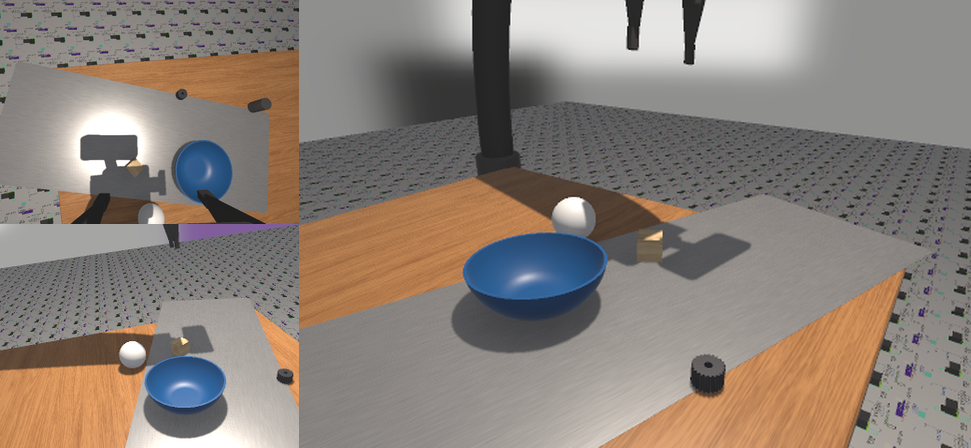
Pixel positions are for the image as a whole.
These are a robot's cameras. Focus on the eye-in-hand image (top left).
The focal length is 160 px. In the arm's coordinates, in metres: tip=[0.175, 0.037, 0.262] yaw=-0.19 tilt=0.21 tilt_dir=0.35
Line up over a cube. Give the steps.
Cube: at (134, 167)
Going straight down, the gripper lands at: (130, 167)
Error right in the picture ≈ 0.010 m
Error up in the picture ≈ -0.001 m
Picture right, in the arm's axes = (cos(yaw), sin(yaw)) = (cos(-0.19), sin(-0.19)) = (0.982, -0.189)
Picture up, in the arm's axes = (-sin(yaw), cos(yaw)) = (0.189, 0.982)
Move = error right × picture right + error up × picture up = 0.010 × (0.982, -0.189) + (-0.001) × (0.189, 0.982) = (0.010, -0.003) m
Target = tip + move = (0.175, 0.037) + (0.010, -0.003) = (0.185, 0.034) m
Length of the move = √(0.010² + (-0.003)²) = 0.010 m
Lined up already (within 0.02 m)? 0.010 < 0.02, so yes
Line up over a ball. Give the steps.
Ball: at (150, 215)
Going straight down, the gripper lands at: (130, 167)
Error right in the picture ≈ 0.036 m
Error up in the picture ≈ -0.093 m
Picture right, in the arm's axes = (cos(yaw), sin(yaw)) = (cos(-0.19), sin(-0.19)) = (0.982, -0.189)
Picture up, in the arm's axes = (-sin(yaw), cos(yaw)) = (0.189, 0.982)
Move = error right × picture right + error up × picture up = 0.036 × (0.982, -0.189) + (-0.093) × (0.189, 0.982) = (0.018, -0.098) m
Target = tip + move = (0.175, 0.037) + (0.018, -0.098) = (0.193, -0.061) m
Length of the move = √(0.018² + (-0.098)²) = 0.100 m
Lined up already (within 0.02 m)? 0.100 ≥ 0.02, so no
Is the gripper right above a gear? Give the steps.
Gear: at (181, 94)
Going straight down, the gripper lands at: (130, 167)
Error right in the picture ≈ 0.136 m
Error up in the picture ≈ 0.169 m
Picture right, in the arm's axes = (cos(yaw), sin(yaw)) = (cos(-0.19), sin(-0.19)) = (0.982, -0.189)
Picture up, in the arm's axes = (-sin(yaw), cos(yaw)) = (0.189, 0.982)
Move = error right × picture right + error up × picture up = 0.136 × (0.982, -0.189) + 0.169 × (0.189, 0.982) = (0.165, 0.140) m
Target = tip + move = (0.175, 0.037) + (0.165, 0.140) = (0.340, 0.177) m
Length of the move = √(0.165² + 0.140²) = 0.216 m
Lined up (within 0.02 m)? 0.216 ≥ 0.02, so no
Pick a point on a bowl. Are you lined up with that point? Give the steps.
Bowl: at (203, 169)
Going straight down, the gripper lands at: (130, 167)
Error right in the picture ≈ 0.186 m
Error up in the picture ≈ -0.019 m
Picture right, in the arm's axes = (cos(yaw), sin(yaw)) = (cos(-0.19), sin(-0.19)) = (0.982, -0.189)
Picture up, in the arm's axes = (-sin(yaw), cos(yaw)) = (0.189, 0.982)
Move = error right × picture right + error up × picture up = 0.186 × (0.982, -0.189) + (-0.019) × (0.189, 0.982) = (0.179, -0.054) m
Target = tip + move = (0.175, 0.037) + (0.179, -0.054) = (0.354, -0.017) m
Length of the move = √(0.179² + (-0.054)²) = 0.187 m
Lined up (within 0.02 m)? 0.187 ≥ 0.02, so no
